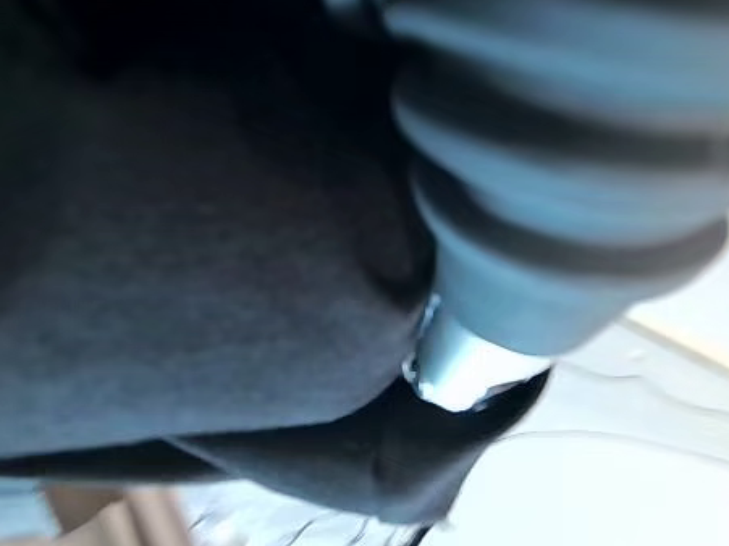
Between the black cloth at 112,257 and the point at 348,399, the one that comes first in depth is the black cloth at 112,257.
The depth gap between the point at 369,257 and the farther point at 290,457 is 2 centimetres.
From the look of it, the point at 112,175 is 6 centimetres from the camera.
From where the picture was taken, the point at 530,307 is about 7 centimetres away.
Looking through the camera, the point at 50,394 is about 6 centimetres away.
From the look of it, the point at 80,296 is 6 centimetres from the camera.
